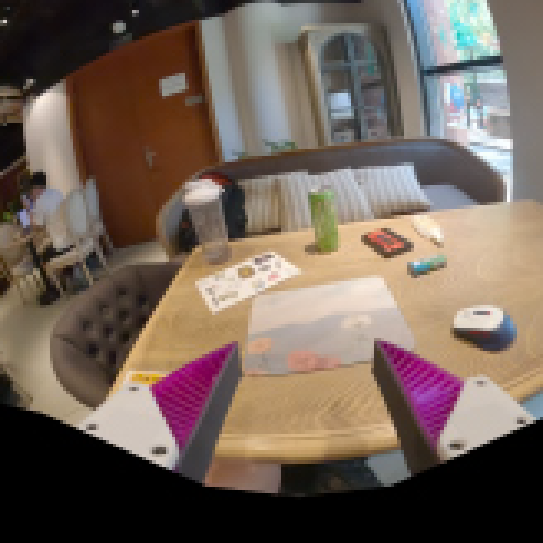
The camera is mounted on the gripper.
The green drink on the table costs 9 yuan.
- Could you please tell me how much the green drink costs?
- 9 yuan
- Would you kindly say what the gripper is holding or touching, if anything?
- The gripper is not holding anything.
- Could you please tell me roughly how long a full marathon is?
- A full marathon is about 42.2 kilometres long.
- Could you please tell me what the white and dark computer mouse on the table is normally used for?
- Moving a computer's pointer
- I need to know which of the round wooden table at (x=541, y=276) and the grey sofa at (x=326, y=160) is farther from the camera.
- the grey sofa
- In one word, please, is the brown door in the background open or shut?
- Shut
